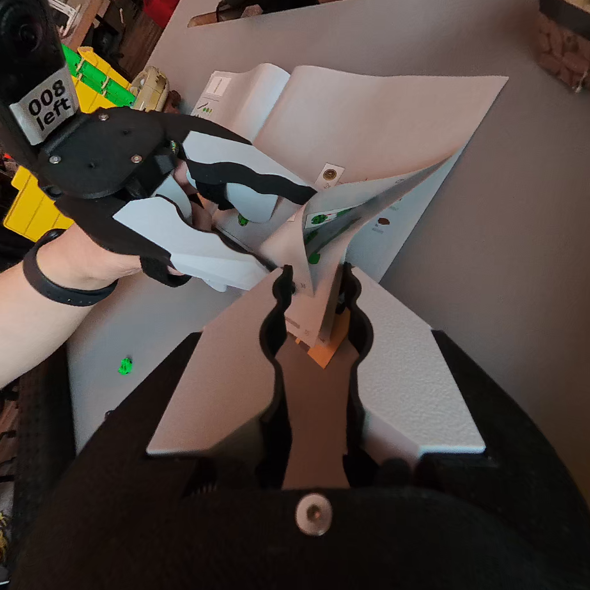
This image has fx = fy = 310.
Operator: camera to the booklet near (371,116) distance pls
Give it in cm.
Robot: 20.3
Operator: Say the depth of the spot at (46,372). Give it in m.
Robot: 0.423
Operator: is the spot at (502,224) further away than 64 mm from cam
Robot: Yes.
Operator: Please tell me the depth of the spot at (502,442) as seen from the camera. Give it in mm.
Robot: 61
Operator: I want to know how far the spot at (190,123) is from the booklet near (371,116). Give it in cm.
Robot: 11.7
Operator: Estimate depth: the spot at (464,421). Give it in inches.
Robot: 2.6
